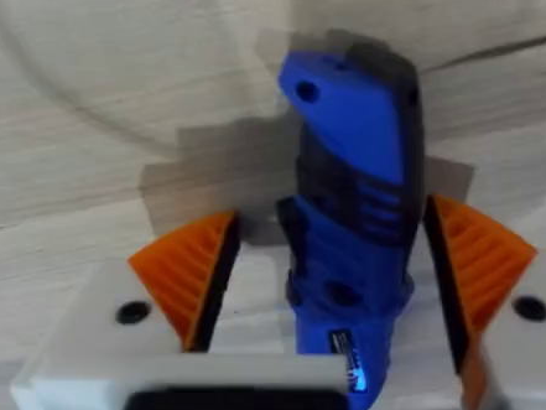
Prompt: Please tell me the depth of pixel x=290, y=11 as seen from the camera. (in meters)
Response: The distance from the camera to pixel x=290, y=11 is 0.150m.

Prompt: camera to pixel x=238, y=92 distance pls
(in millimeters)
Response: The camera sees pixel x=238, y=92 at a depth of 169mm.

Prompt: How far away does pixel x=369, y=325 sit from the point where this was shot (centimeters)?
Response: The distance between the lens and pixel x=369, y=325 is 20.2cm.

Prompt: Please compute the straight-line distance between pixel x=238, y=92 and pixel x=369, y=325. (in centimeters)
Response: Pixel x=369, y=325 lies at a distance from pixel x=238, y=92 of about 11.6cm.

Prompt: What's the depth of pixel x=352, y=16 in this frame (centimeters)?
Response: From the lens, pixel x=352, y=16 is about 15.1cm away.

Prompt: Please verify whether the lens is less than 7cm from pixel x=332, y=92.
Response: no

